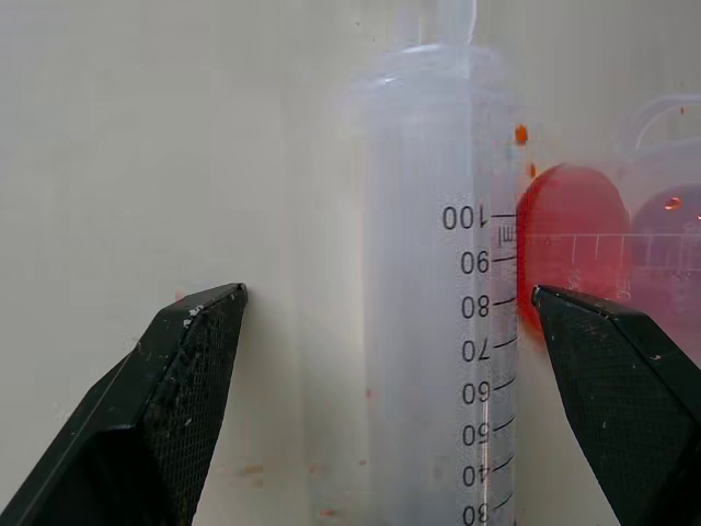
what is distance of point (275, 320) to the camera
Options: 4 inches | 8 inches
4 inches

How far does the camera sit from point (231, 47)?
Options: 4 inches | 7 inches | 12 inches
4 inches

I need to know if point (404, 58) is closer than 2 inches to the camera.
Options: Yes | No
No

